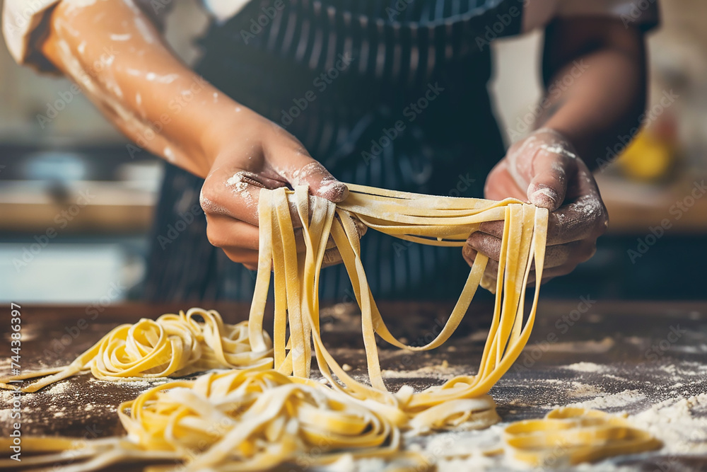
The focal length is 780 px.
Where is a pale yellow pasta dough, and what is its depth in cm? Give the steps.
Pixel: (575, 437)
Edges: (504, 440), (659, 441)
Size in pixels = √((659 − 504)² + (441 − 440)²) = 155 px
Real size ≈ 12.5 cm
Distance from the camera = focal length × real size / size in pixels = 780 × 12.5 / 155 = 62.9 cm
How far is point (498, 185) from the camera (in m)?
0.914
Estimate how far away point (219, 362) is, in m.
0.841
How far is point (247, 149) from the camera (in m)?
0.780
